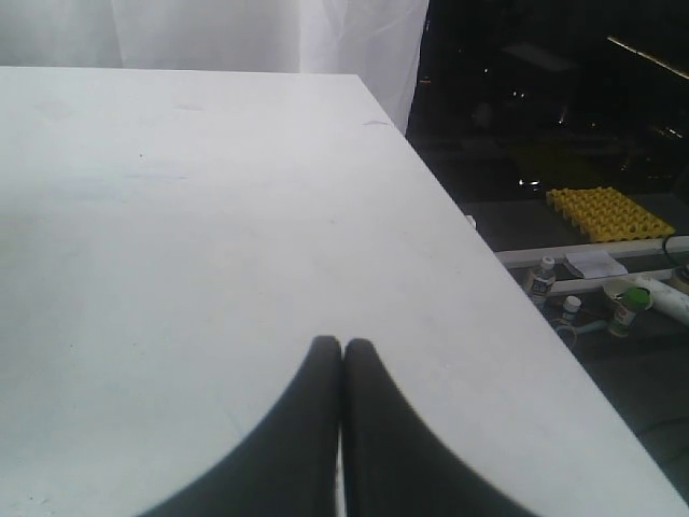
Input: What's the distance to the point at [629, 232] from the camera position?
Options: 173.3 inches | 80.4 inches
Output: 80.4 inches
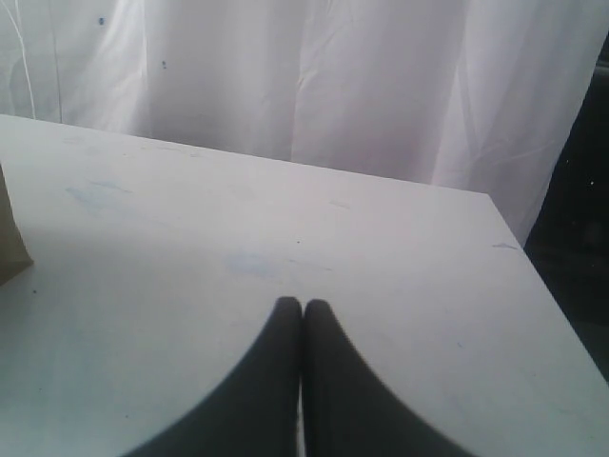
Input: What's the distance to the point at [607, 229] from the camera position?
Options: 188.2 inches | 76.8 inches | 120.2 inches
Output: 76.8 inches
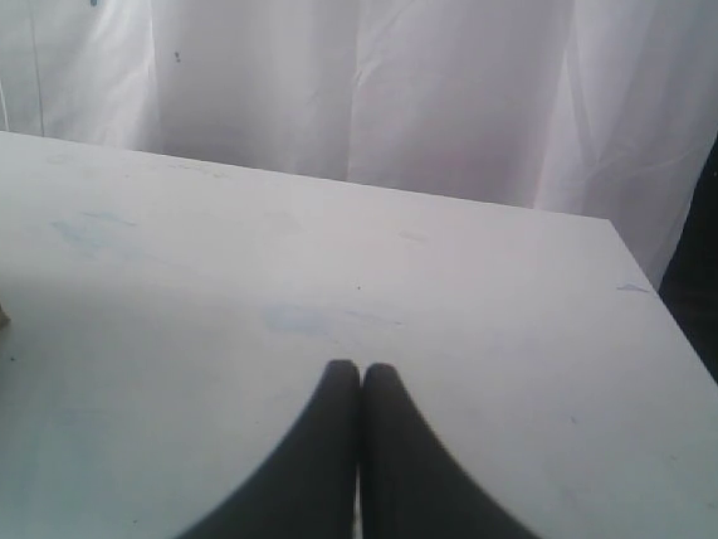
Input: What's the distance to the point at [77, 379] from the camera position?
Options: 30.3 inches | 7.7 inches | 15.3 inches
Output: 15.3 inches
